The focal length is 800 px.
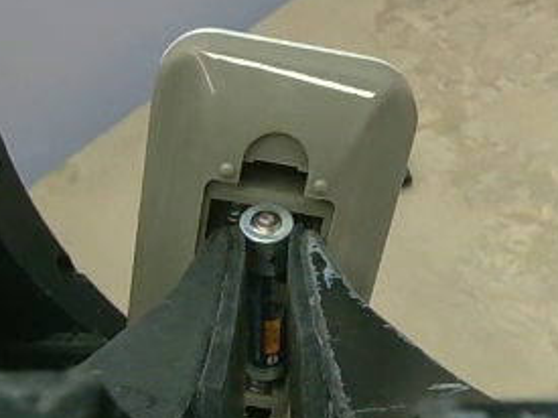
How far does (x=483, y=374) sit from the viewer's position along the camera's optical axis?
1.446ft

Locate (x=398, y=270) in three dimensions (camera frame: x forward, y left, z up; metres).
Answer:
(0.495, -0.073, -0.037)

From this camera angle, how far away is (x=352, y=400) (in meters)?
0.074

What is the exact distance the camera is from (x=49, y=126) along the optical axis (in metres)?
0.653

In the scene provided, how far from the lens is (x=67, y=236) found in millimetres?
584

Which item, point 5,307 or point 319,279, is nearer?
point 319,279

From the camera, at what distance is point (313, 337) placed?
0.094 meters

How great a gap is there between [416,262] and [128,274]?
19.4cm

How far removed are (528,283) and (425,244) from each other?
0.067 metres

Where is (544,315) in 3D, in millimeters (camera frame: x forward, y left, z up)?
(454, -149, -59)

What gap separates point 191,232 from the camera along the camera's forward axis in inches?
6.17

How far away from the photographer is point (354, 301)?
10.6 cm

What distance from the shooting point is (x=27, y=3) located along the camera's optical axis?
0.588 metres

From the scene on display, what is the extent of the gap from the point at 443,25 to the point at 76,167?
312 mm

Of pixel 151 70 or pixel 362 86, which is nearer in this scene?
pixel 362 86

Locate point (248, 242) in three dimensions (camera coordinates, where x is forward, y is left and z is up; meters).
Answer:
(0.134, 0.005, -0.005)

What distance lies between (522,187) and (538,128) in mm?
52

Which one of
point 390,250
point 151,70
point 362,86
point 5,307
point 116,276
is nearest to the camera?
point 362,86

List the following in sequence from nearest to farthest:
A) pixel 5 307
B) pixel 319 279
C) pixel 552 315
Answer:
pixel 319 279, pixel 5 307, pixel 552 315

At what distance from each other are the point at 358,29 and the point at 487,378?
32.5 cm

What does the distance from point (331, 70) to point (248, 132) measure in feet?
0.061

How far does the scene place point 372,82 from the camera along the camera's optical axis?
0.139m
